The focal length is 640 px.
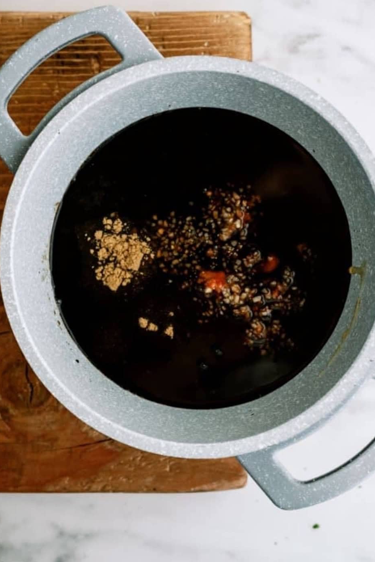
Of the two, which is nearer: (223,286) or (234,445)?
(234,445)

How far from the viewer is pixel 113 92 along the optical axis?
22.3 inches

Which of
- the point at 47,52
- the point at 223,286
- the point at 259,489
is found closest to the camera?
the point at 47,52

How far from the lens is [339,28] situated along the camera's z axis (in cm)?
81

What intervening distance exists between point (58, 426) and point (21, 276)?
0.20 metres

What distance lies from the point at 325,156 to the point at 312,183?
43 mm

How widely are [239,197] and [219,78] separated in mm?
135

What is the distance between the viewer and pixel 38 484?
0.72 m

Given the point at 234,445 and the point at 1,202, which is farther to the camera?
the point at 1,202

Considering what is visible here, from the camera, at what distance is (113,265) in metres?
0.67

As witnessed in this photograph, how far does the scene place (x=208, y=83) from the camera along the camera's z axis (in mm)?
593

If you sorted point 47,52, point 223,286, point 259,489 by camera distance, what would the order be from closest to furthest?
point 47,52 < point 223,286 < point 259,489

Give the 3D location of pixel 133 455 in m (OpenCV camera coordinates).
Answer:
(-0.06, 0.19, 0.71)

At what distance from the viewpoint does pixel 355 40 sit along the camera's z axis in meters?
0.81

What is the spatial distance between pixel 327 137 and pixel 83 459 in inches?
16.8

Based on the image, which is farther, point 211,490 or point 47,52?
point 211,490

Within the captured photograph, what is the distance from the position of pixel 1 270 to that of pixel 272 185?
0.29 m

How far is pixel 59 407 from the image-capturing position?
699 mm

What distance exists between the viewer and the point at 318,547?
0.84 metres

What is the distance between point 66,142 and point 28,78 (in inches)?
5.1

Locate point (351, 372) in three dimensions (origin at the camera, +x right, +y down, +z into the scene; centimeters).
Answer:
(14, 8, 56)

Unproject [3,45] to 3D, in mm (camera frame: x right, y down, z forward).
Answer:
(-197, -252, 680)

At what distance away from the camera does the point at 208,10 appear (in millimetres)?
812
